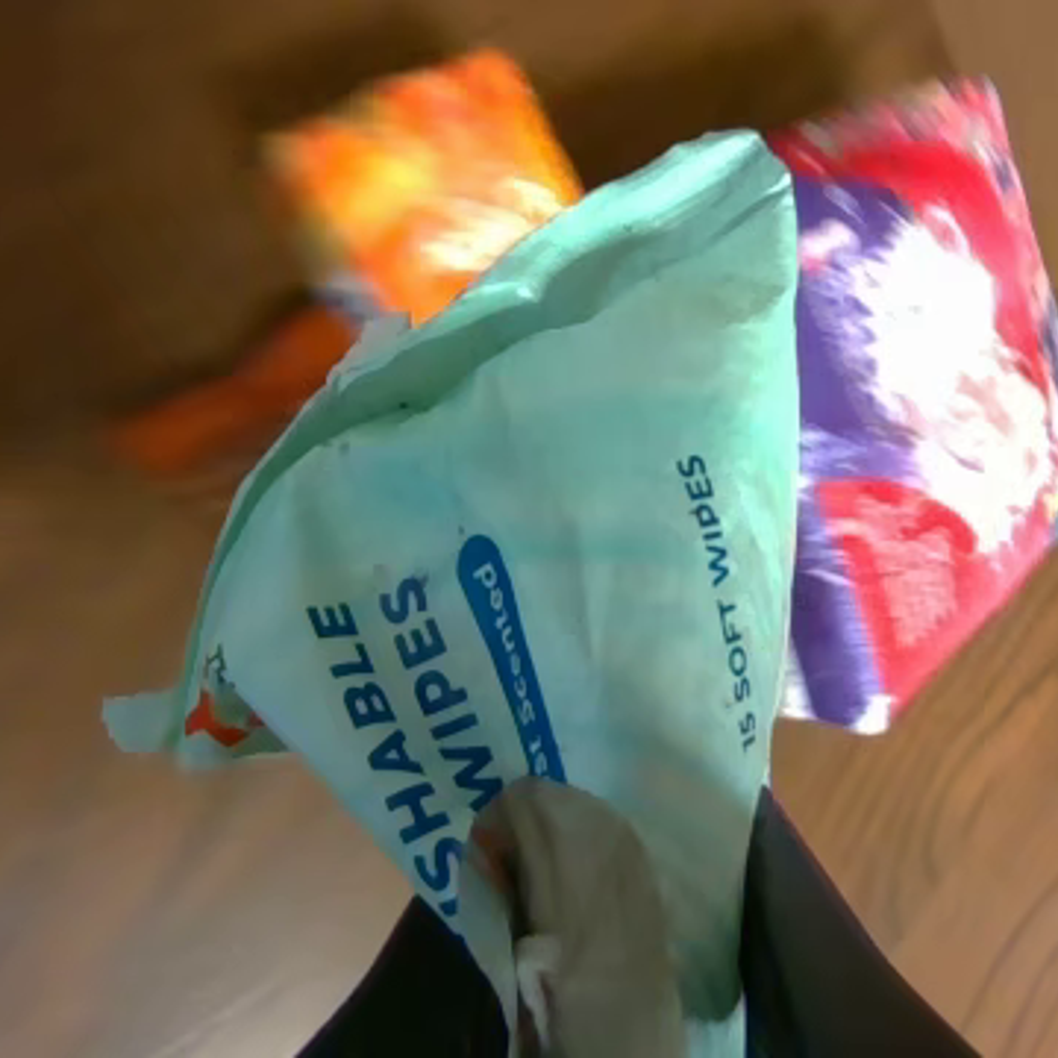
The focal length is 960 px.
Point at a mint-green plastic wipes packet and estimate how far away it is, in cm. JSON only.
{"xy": [495, 612], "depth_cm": 7.1}
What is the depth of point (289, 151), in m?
0.173
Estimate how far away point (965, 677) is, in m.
0.327
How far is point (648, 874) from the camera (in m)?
0.069
